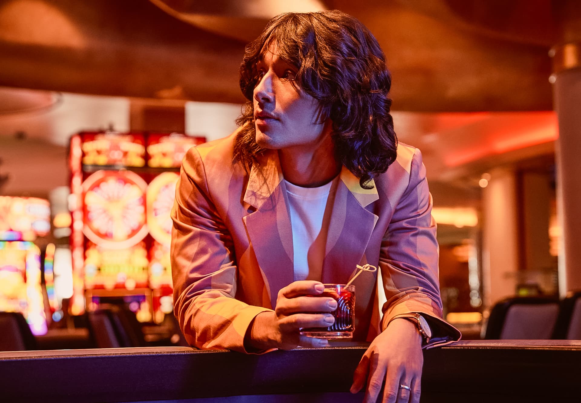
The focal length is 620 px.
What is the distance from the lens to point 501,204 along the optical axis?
12023 millimetres

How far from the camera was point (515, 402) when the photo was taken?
1049mm

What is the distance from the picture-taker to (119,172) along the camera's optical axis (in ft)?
19.3

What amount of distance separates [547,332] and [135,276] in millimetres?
4298

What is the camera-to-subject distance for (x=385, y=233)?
1343 mm

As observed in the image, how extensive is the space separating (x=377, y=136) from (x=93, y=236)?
4.99m

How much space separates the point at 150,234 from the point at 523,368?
5.30m

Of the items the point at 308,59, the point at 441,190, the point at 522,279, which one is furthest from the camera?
the point at 441,190

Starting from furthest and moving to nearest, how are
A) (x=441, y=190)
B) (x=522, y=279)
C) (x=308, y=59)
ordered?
1. (x=441, y=190)
2. (x=522, y=279)
3. (x=308, y=59)

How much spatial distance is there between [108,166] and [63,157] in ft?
19.6

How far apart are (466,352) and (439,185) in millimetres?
13165

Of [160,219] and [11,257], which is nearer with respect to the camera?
[160,219]

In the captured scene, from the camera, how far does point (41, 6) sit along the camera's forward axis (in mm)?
5066

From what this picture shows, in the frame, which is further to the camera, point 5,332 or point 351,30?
point 5,332

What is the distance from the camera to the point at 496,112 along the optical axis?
299 inches

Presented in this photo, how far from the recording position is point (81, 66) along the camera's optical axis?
5578 millimetres

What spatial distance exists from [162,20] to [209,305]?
190 inches

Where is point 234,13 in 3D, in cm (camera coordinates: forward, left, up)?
(483, 44, 148)

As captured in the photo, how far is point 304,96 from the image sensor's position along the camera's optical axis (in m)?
1.22

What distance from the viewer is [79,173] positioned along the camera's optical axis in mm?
5836

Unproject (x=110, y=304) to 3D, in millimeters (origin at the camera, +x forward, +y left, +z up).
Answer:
(4938, 1443, -829)

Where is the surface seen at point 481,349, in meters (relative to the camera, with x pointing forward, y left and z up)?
(1.03, -0.32, -0.25)

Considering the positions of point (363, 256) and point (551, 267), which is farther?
point (551, 267)
